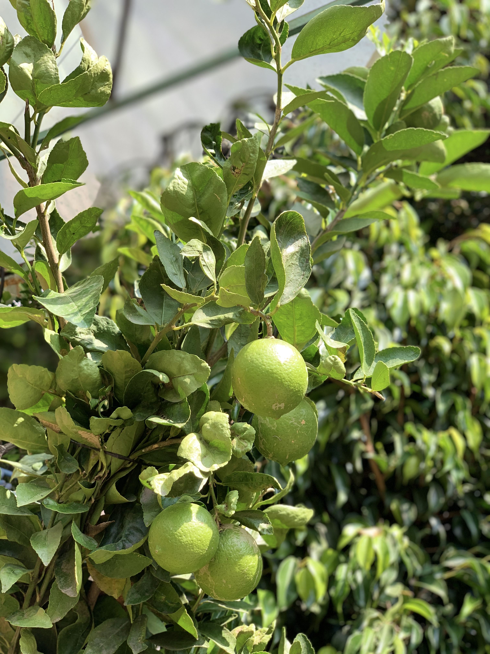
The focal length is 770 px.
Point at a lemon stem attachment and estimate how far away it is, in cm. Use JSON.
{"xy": [213, 498], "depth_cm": 61.9}
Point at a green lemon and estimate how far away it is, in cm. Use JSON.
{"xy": [269, 377], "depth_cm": 56.6}
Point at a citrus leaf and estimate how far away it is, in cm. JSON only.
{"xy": [290, 256], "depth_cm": 61.6}
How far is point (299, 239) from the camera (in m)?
0.622
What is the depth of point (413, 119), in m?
0.872
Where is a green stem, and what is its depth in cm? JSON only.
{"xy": [272, 132], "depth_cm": 69.7}
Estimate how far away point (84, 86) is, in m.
0.623
